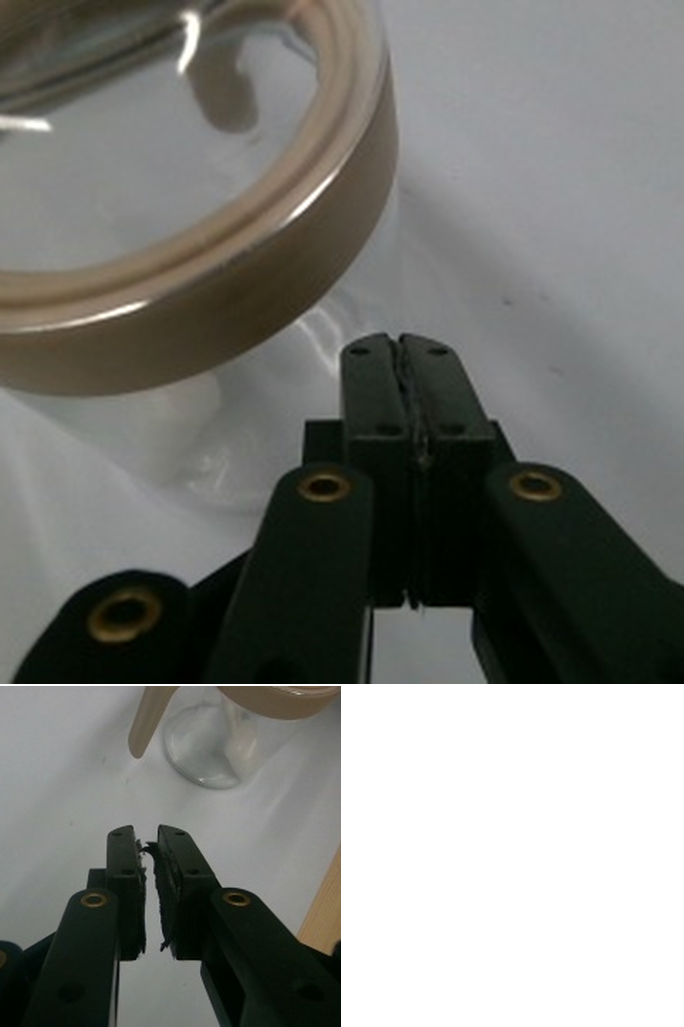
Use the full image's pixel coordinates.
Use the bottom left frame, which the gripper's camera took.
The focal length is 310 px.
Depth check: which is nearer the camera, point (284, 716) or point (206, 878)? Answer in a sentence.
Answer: It's point (206, 878).
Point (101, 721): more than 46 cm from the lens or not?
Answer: no
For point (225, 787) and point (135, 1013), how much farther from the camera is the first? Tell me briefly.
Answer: Estimated 6.6 cm.
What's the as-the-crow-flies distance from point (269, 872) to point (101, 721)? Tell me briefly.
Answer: ~16.3 cm
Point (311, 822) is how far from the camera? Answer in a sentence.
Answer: I'd estimate 25.1 cm.
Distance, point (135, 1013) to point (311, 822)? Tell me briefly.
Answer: 18.7 cm
